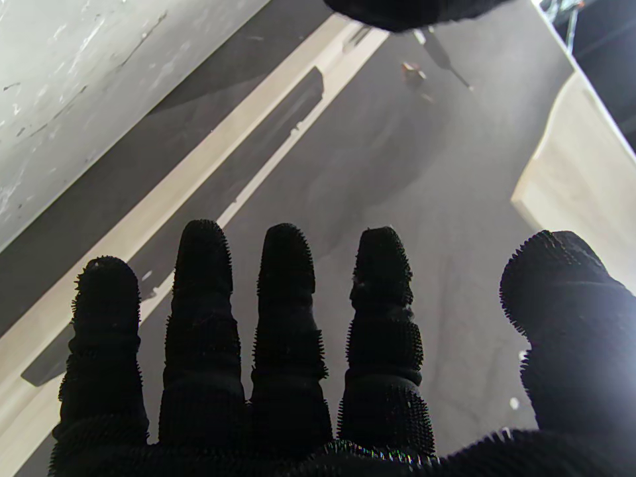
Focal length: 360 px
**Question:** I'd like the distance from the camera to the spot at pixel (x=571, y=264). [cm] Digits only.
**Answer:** 7.3

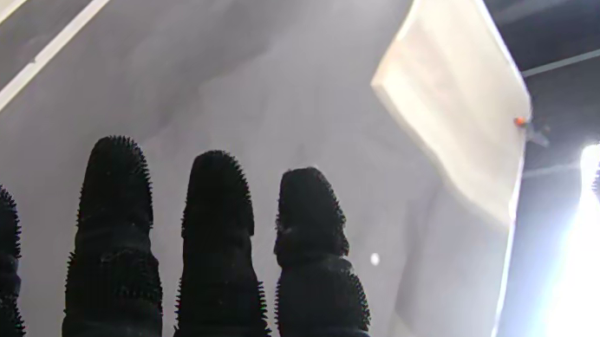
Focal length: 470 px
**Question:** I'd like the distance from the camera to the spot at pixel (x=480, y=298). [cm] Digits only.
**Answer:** 109.9

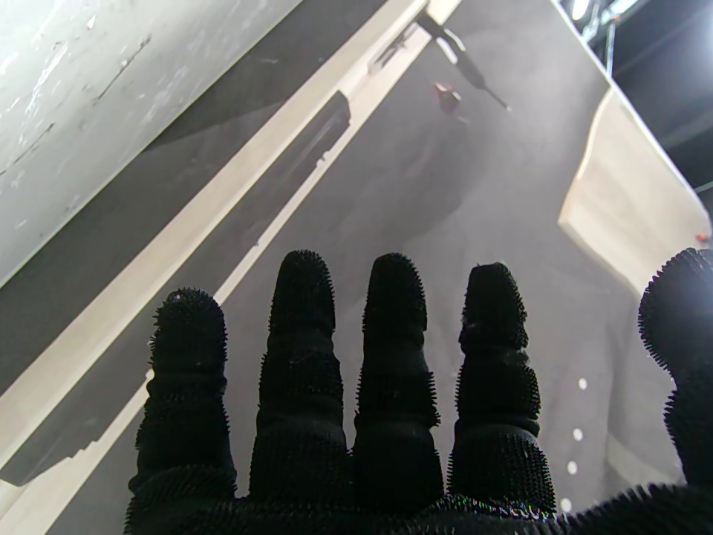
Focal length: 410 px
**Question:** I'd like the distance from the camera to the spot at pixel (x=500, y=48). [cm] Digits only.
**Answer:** 87.6

